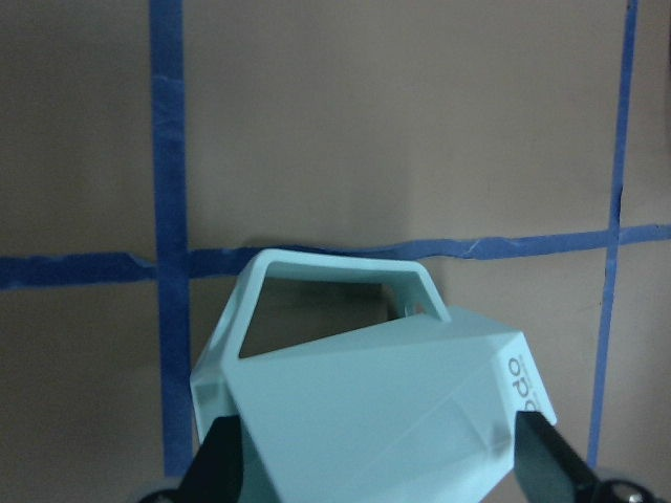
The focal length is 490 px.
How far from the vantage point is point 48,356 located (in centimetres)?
14.7

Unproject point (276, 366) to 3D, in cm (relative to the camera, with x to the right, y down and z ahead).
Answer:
(-1.7, 3.1, 13.3)

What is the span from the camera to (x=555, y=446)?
0.123 meters

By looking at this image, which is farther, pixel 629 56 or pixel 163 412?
pixel 629 56

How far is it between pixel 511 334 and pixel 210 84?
0.133 metres

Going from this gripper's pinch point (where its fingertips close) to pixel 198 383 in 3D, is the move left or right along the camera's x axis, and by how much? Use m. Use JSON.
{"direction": "left", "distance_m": 0.057}

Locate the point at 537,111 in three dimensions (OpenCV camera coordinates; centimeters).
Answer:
(9.6, -6.8, 23.4)

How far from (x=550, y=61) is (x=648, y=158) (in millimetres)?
100

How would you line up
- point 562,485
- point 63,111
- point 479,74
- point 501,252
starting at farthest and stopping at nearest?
point 501,252 → point 479,74 → point 63,111 → point 562,485

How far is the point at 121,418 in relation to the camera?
15.9 cm

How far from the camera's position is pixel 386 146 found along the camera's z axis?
0.195 meters

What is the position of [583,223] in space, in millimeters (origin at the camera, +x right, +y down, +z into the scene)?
(132, -16, 262)

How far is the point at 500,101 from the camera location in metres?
0.222

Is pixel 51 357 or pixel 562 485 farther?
pixel 51 357

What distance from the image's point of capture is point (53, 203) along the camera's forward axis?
0.467ft

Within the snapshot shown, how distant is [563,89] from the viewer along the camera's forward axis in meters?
0.241

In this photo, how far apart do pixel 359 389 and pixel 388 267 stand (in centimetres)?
5.7

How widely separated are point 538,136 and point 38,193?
0.212m

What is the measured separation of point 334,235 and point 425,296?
42 mm

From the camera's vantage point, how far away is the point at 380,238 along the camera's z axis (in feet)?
0.655

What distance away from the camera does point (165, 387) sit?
0.541 feet

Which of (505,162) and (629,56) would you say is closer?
(505,162)

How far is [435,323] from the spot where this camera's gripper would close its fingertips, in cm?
4.2

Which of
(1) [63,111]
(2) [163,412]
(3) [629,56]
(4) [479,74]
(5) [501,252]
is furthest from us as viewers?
(3) [629,56]

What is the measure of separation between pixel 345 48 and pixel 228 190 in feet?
0.228

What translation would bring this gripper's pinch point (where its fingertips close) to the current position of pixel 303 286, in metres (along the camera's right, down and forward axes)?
(-0.026, -0.045, 0.025)

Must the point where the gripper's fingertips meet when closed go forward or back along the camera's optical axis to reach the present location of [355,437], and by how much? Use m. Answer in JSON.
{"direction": "back", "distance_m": 0.036}
